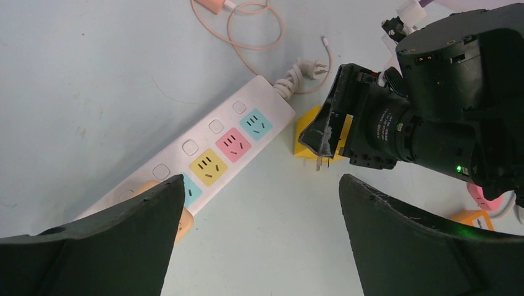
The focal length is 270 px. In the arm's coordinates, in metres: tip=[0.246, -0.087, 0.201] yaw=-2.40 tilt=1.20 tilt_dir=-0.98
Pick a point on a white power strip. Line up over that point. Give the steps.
White power strip: at (213, 150)
Spot straight below the gripper: (206, 208)
Gap right in the image ≈ 0.000 m
Gap up in the image ≈ 0.065 m
Image right, in the arm's axes = (cos(yaw), sin(yaw)) = (cos(-2.40), sin(-2.40)) = (-0.737, -0.675)
Image up, in the arm's axes = (-sin(yaw), cos(yaw)) = (0.675, -0.737)
Move = gap right * image right + gap up * image up = 0.000 * (-0.737, -0.675) + 0.065 * (0.675, -0.737) = (0.044, -0.048) m
Goal = tip + move = (0.246, -0.087) + (0.044, -0.048) = (0.290, -0.135) m
Length of the move = sqrt(0.044^2 + (-0.048)^2) = 0.065 m
Lined up before moving (within 0.02 m)? 0.065 >= 0.02, so no
